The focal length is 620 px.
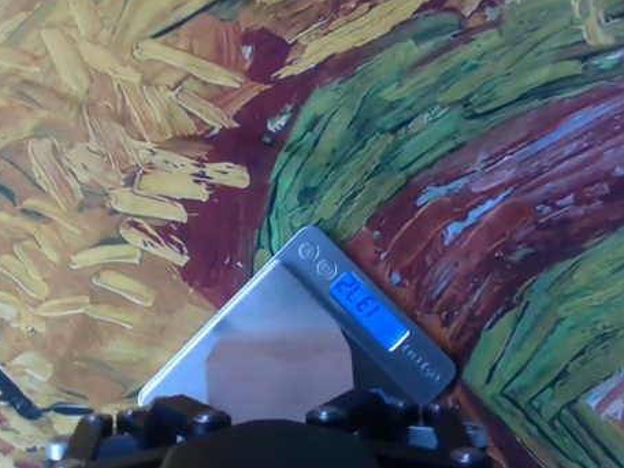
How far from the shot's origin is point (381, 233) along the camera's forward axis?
320 mm

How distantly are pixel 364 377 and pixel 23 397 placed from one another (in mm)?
175

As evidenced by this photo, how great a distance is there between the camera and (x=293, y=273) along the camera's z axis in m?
0.309

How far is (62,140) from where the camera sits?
12.40 inches

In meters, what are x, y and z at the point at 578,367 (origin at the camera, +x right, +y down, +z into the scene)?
(0.134, 0.067, 0.323)

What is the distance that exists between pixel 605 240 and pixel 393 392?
132mm

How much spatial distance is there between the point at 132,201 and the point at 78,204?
0.091 ft

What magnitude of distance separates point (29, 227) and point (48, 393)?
0.086 metres

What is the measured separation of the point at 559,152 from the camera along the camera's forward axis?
32.3 centimetres

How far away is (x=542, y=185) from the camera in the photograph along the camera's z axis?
32.2 centimetres

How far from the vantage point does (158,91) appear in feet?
1.038

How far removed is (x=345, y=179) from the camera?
317mm

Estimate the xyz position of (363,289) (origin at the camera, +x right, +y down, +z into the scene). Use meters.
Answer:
(0.026, 0.028, 0.312)

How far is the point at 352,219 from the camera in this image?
12.57 inches

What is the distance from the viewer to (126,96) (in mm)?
316

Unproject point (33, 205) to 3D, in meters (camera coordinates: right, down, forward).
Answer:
(-0.145, -0.015, 0.315)

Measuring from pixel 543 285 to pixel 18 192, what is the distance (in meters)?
0.274

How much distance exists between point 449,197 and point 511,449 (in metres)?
0.131
